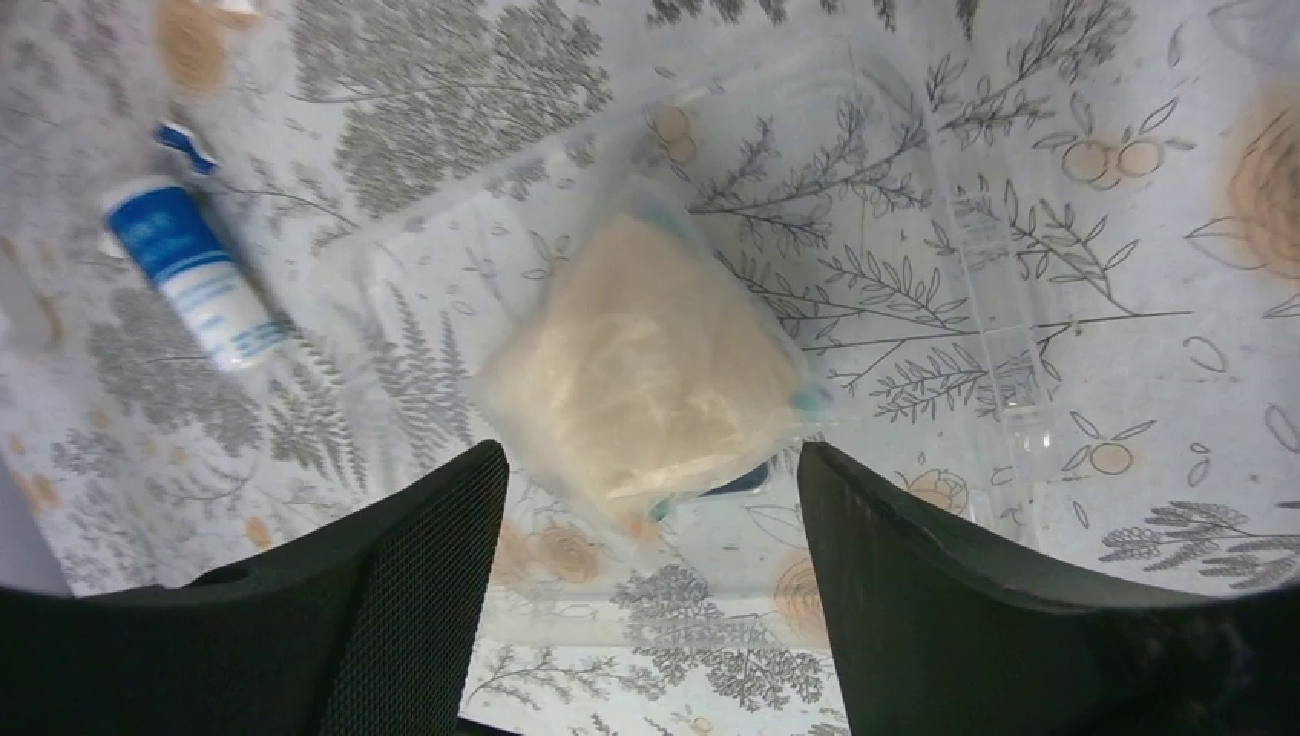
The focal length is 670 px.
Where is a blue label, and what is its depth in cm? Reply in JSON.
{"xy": [164, 233], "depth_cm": 26.4}
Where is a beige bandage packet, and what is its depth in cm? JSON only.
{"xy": [643, 391], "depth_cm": 18.5}
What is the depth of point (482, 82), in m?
0.21
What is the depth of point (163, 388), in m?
0.36
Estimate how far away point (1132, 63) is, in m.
0.14
